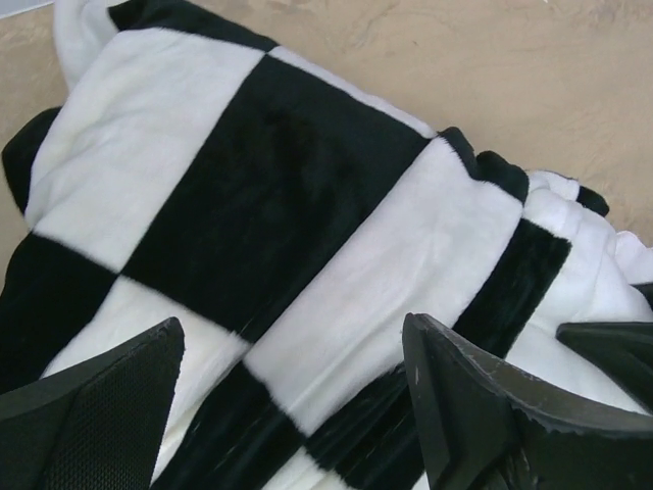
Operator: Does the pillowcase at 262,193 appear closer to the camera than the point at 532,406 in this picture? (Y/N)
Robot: N.
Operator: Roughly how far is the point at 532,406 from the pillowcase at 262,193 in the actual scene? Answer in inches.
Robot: Roughly 6in.
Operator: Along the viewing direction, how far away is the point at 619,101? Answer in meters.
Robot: Looks like 0.44m.
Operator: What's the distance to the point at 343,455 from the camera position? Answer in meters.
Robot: Looks like 0.18m.
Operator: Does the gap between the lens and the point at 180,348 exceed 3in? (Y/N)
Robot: Y.
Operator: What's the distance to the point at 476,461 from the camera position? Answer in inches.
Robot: Roughly 3in.
